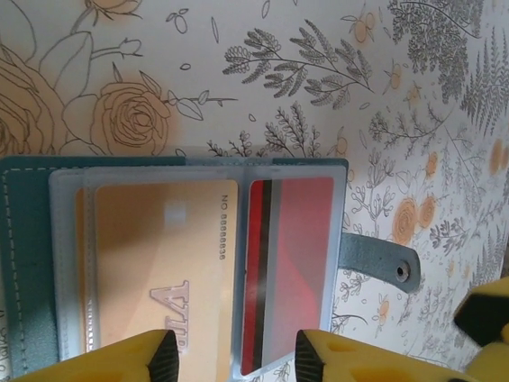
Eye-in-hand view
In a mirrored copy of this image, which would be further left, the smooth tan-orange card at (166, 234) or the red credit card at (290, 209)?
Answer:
the red credit card
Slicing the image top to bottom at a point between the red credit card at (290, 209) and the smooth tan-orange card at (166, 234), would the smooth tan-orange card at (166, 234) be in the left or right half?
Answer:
left
